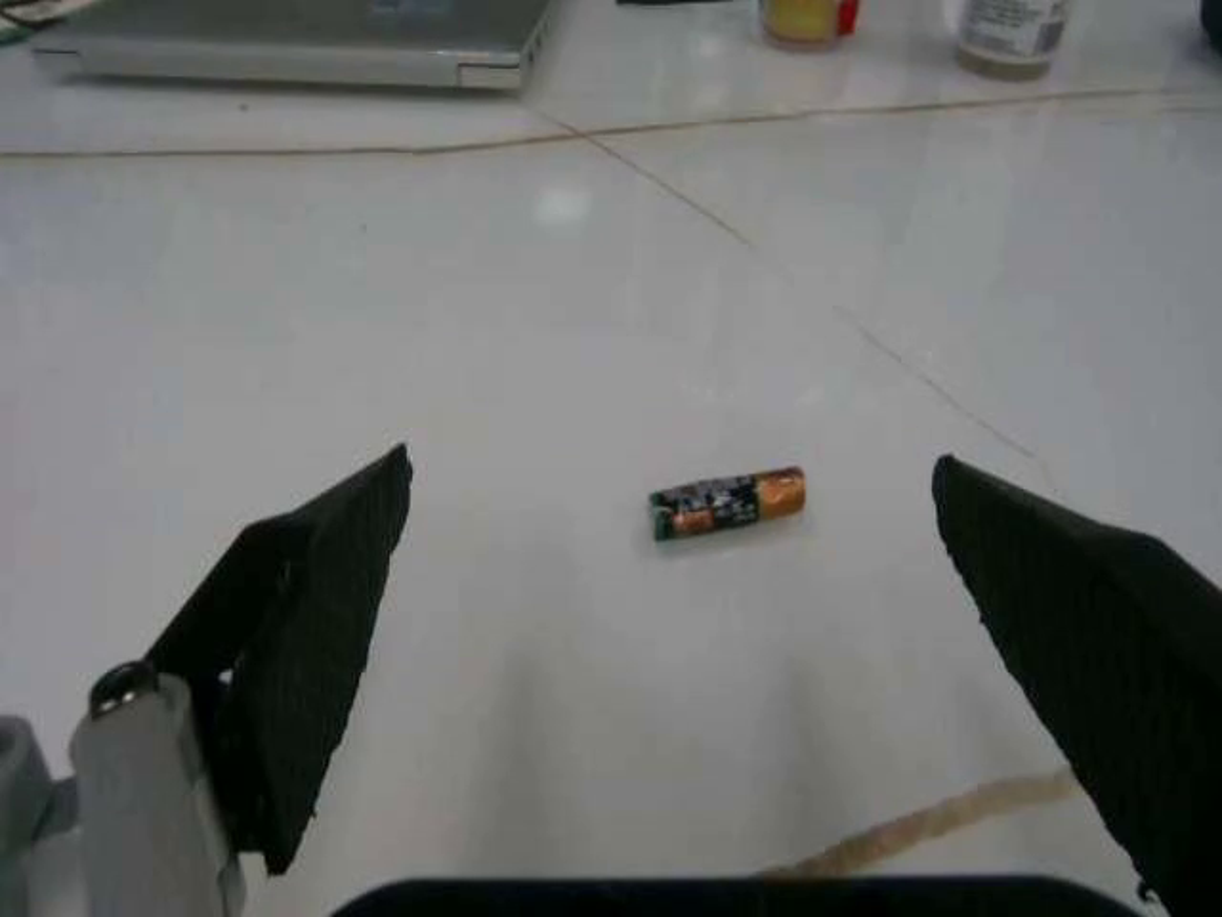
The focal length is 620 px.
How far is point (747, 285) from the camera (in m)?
0.249
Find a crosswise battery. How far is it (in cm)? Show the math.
Location: (728, 503)
Edges: (651, 517), (803, 488)
Span in pixels = sqrt((803 - 651)**2 + (517 - 488)**2) = 155 px
Real span ~ 4.4 cm
Depth = focal length * real span / span in pixels = 620 * 4.4 / 155 = 17.6 cm
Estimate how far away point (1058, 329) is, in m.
0.227
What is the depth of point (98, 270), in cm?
27.1
